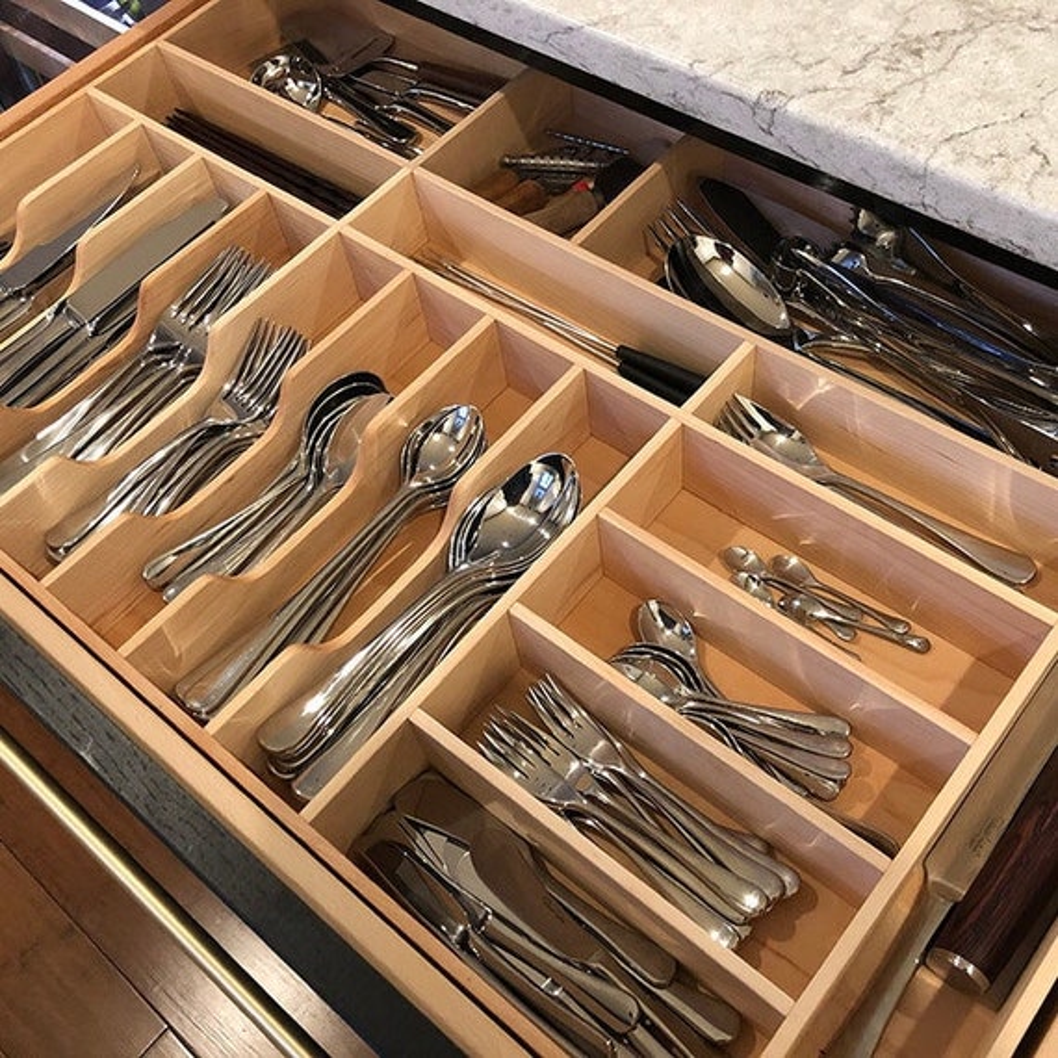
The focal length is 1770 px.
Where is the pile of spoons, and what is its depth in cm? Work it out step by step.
Pixel: (422, 624)
Edge pixels: (281, 776), (570, 461)
Size in pixels = √((570 − 281)² + (776 − 461)²) = 427 px
Real size ≈ 22.8 cm
Distance from the camera = focal length × real size ÷ size in pixels = 1770 × 22.8 ÷ 427 = 94.5 cm
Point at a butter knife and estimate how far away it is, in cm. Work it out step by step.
Pixel: (485, 949)
Edge pixels: (362, 843), (613, 1055)
Size in pixels = √((613 − 362)² + (1055 − 843)²) = 329 px
Real size ≈ 15.9 cm
Distance from the camera = focal length × real size ÷ size in pixels = 1770 × 15.9 ÷ 329 = 85.5 cm
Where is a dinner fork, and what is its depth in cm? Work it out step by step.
Pixel: (821, 472)
Edge pixels: (721, 412), (1029, 580)
Size in pixels = √((1029 − 721)² + (580 − 412)²) = 351 px
Real size ≈ 19.4 cm
Distance from the camera = focal length × real size ÷ size in pixels = 1770 × 19.4 ÷ 351 = 97.8 cm
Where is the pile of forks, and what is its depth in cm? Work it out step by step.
Pixel: (635, 813)
Edge pixels: (498, 709), (765, 910)
Size in pixels = √((765 − 498)² + (910 − 709)²) = 334 px
Real size ≈ 16.8 cm
Distance from the camera = focal length × real size ÷ size in pixels = 1770 × 16.8 ÷ 334 = 89.0 cm
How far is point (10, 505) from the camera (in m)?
0.97
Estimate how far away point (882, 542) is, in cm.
92.5
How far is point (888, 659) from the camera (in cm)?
93.6
